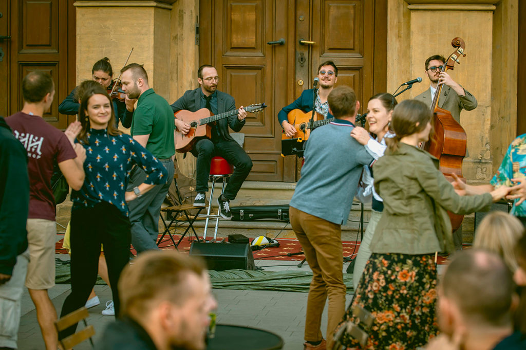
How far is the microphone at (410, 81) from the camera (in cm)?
1235.9
